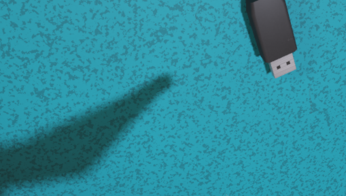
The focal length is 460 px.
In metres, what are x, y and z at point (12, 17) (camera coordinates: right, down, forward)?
(-0.066, -0.033, 0.199)

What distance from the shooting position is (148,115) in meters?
0.24

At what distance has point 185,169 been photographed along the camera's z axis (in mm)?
261

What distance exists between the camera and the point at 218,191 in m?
0.28

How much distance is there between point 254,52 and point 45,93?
10.1 centimetres

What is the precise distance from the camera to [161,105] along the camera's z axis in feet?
0.77

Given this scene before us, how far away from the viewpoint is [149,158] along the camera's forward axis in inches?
9.92

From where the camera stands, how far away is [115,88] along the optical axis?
225 mm

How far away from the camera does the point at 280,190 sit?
0.29 metres

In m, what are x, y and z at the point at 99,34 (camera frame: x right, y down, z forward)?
(-0.032, -0.028, 0.210)

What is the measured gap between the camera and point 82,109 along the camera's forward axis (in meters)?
0.23
